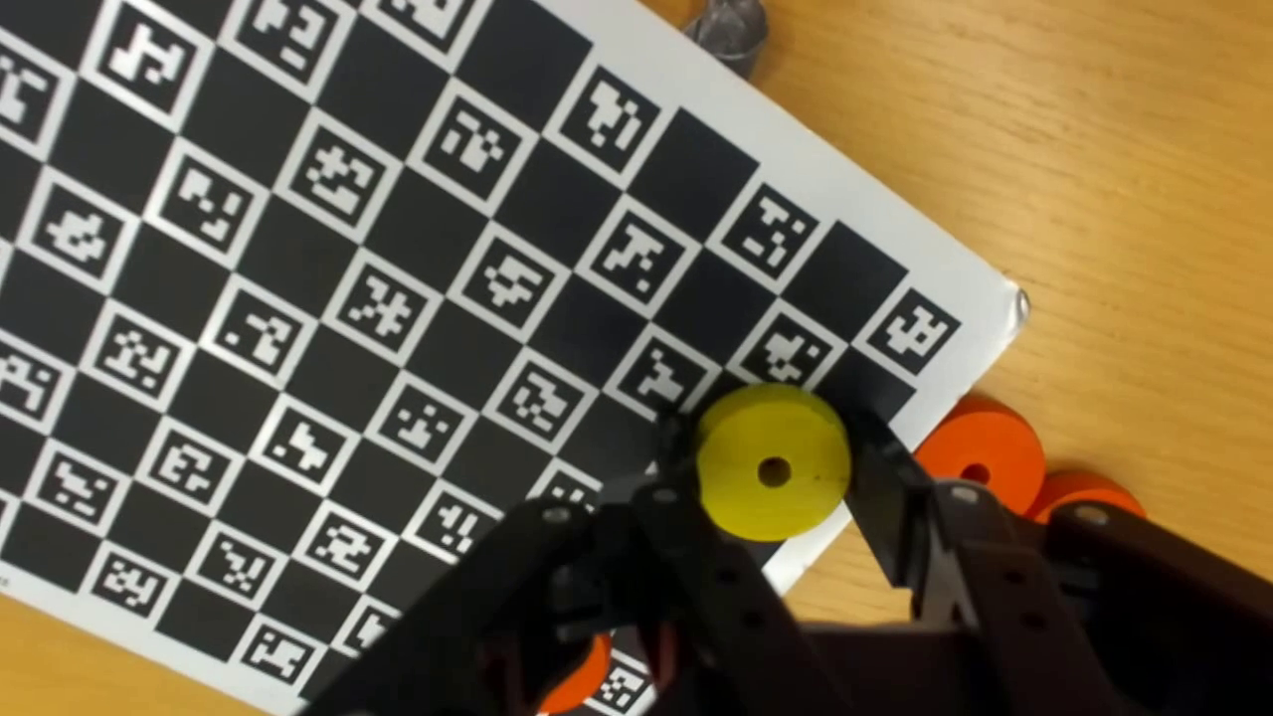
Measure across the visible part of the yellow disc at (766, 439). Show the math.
Real size ≈ 3.7 cm
Opposite edges: (754, 384), (790, 538)
Apparent size = √((790 - 754)² + (538 - 384)²) = 158 px
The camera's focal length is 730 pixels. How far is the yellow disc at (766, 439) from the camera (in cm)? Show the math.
Depth = focal length × real size / apparent size = 730 × 3.7 / 158 = 17.1 cm
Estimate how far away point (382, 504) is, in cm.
17.6
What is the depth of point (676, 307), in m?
0.159
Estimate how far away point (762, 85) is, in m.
0.162
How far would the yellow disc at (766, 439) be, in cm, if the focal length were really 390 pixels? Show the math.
Depth = focal length × real size / apparent size = 390 × 3.7 / 158 = 9.1 cm
